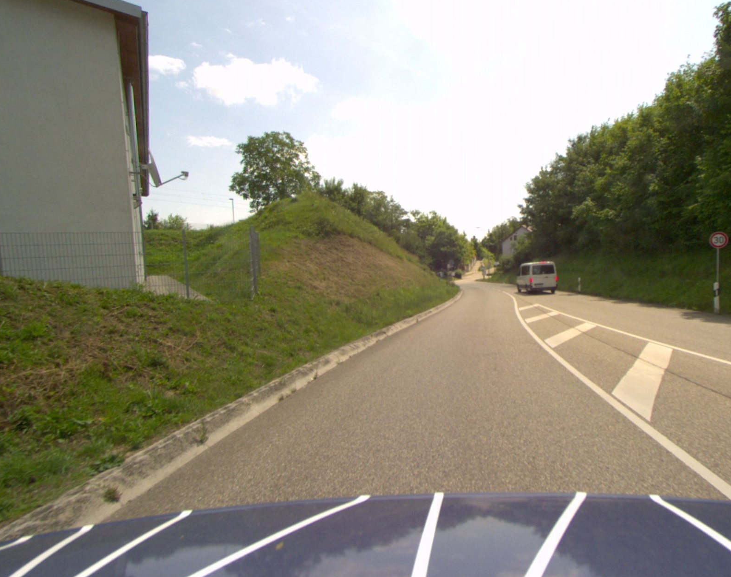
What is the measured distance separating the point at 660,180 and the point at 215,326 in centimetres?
2183

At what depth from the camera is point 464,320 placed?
1564 centimetres

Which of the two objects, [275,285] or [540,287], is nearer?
[275,285]

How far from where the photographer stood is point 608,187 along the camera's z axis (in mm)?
26709

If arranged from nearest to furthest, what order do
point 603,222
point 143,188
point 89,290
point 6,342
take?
point 6,342 < point 89,290 < point 143,188 < point 603,222

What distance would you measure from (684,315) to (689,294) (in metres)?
3.22

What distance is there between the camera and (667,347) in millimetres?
8438

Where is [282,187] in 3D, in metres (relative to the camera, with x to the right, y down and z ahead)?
(-7.54, -9.95, 43.15)

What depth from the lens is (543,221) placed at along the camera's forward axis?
42.0m

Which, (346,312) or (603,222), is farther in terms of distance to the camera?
(603,222)

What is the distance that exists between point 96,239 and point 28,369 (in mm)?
5253

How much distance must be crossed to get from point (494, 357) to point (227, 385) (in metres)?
5.29

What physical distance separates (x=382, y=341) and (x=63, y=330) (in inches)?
275

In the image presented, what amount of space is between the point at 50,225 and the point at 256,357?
5.00 metres

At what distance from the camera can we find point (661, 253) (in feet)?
70.4

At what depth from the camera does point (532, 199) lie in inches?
1940

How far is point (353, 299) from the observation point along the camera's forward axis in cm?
1492

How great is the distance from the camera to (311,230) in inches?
826

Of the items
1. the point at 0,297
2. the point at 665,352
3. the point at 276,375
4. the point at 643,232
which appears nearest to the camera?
the point at 0,297

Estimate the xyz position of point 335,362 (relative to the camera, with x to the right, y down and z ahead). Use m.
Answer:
(-0.48, 1.44, 8.42)

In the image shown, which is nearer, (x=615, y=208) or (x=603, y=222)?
(x=615, y=208)

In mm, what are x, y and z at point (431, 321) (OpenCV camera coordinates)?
(2717, 1272, 16132)

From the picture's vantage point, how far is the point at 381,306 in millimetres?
15890
